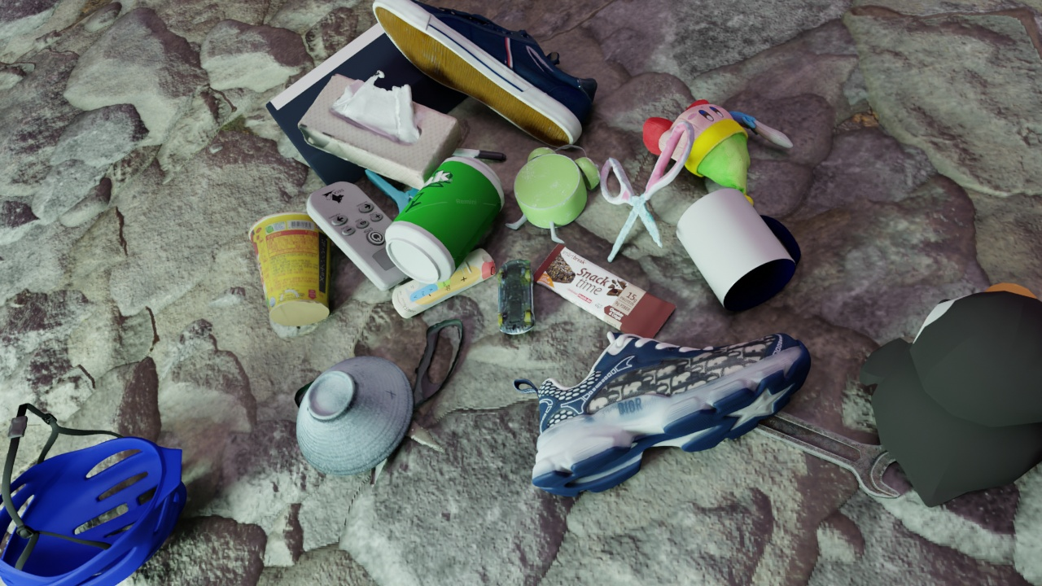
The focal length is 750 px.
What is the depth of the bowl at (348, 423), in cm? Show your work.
Opposite edges: (355, 357), (355, 474)
True size across the view ≈ 12.3 cm
Size in the image = 474 - 357 = 117 px
Depth = focal length * true size / size in the image = 750 * 12.3 / 117 = 78.8 cm
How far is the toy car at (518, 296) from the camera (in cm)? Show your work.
Opposite edges: (515, 259), (516, 334)
True size across the view ≈ 8.3 cm
Size in the image = sqrt((516 - 515)^2 + (334 - 259)^2) = 75 px
Depth = focal length * true size / size in the image = 750 * 8.3 / 75 = 83.0 cm
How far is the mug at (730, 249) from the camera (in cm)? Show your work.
Opposite edges: (706, 194), (774, 295)
True size across the view ≈ 12.3 cm
Size in the image = sqrt((774 - 706)^2 + (295 - 194)^2) = 122 px
Depth = focal length * true size / size in the image = 750 * 12.3 / 122 = 75.6 cm
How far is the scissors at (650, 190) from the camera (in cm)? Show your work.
Opposite edges: (689, 122), (609, 261)
True size across the view ≈ 17.4 cm
Size in the image = sqrt((689 - 609)^2 + (261 - 122)^2) = 160 px
Depth = focal length * true size / size in the image = 750 * 17.4 / 160 = 81.6 cm
